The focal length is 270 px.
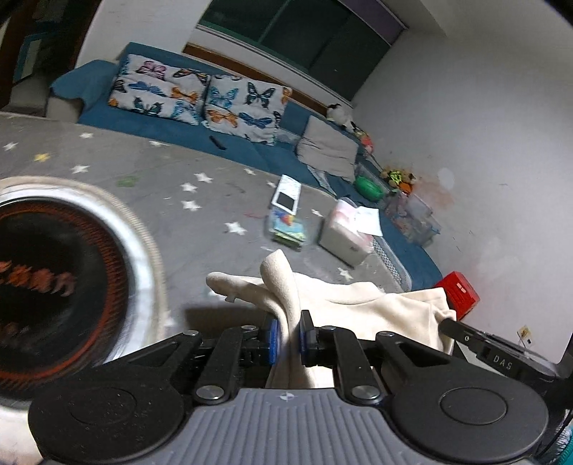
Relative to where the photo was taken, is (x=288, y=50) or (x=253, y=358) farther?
(x=288, y=50)

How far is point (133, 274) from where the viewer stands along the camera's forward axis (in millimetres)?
233

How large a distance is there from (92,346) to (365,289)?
24.0cm

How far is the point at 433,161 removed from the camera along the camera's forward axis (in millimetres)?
2048

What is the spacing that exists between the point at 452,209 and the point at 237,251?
6.983 feet

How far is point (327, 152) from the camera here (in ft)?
7.183

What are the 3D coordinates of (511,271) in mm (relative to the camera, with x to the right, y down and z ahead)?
(1636, 147, 1436)

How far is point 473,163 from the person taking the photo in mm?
1737

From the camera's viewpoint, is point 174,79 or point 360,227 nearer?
point 360,227

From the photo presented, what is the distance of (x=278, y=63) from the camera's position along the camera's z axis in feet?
6.911

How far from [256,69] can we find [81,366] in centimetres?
255.7

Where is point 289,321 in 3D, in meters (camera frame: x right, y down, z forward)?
(0.001, 0.040, 0.147)

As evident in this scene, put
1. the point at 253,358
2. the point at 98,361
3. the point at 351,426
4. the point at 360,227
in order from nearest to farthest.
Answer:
the point at 351,426
the point at 253,358
the point at 98,361
the point at 360,227

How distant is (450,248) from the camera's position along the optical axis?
1.877 meters

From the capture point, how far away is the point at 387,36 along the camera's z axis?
227.5 centimetres

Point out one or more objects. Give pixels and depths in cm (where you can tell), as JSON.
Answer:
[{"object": "round black induction hob", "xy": [53, 287]}, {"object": "cream fleece garment", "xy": [358, 303], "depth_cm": 21.9}, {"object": "red stool", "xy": [458, 292], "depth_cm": 149.6}, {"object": "grey star-patterned table", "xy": [201, 214], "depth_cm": 35.5}]

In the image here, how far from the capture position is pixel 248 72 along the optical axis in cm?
191.4

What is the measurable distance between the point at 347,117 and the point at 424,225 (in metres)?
1.239
